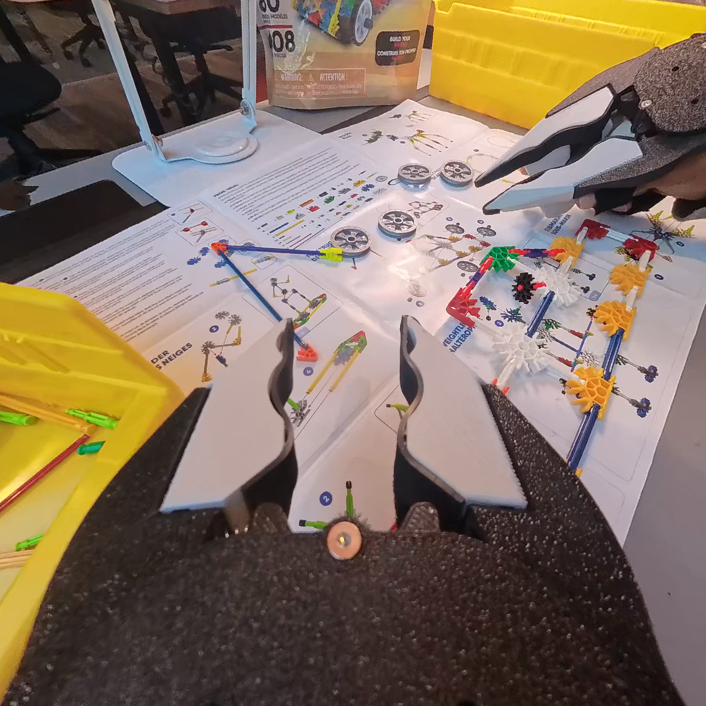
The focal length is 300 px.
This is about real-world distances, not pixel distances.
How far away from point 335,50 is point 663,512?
58.3 centimetres

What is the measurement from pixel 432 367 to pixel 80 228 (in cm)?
36.8

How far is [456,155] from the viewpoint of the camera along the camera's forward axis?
14.49 inches

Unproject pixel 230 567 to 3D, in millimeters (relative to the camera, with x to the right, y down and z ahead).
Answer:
(-20, 35, 48)

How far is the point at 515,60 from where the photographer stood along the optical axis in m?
0.377

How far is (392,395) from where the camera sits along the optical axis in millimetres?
194

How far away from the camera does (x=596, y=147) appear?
221mm

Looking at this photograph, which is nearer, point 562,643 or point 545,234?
point 562,643

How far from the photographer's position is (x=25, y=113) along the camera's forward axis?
46.55 inches

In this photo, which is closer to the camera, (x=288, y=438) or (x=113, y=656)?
(x=113, y=656)

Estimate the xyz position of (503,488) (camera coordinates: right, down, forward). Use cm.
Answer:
(3.3, 3.0, 6.5)

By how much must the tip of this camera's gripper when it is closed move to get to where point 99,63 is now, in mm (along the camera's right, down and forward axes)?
(-2298, -2618, 2536)

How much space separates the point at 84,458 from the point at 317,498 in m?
0.135

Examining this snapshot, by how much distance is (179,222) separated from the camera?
11.45 inches

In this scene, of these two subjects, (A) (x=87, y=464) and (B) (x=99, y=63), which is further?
(B) (x=99, y=63)

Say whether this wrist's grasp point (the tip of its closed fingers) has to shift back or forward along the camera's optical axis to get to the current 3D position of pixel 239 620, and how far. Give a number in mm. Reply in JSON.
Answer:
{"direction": "back", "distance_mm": 110}

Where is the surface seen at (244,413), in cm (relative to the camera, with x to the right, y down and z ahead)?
(-3.1, 1.7, 8.3)

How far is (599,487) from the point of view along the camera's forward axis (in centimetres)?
16.5

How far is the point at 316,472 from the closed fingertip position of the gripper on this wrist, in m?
0.086

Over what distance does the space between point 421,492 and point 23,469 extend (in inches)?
8.72

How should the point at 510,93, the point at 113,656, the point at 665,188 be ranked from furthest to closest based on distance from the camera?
the point at 510,93, the point at 665,188, the point at 113,656

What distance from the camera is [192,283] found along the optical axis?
0.808 feet

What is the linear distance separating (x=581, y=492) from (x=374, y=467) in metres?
0.117

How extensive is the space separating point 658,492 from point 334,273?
0.252 m

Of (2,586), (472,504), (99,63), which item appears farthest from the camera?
(99,63)

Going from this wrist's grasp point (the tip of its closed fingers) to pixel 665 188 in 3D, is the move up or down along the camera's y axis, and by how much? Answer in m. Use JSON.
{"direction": "up", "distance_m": 0.120}

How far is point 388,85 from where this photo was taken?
44.2 centimetres
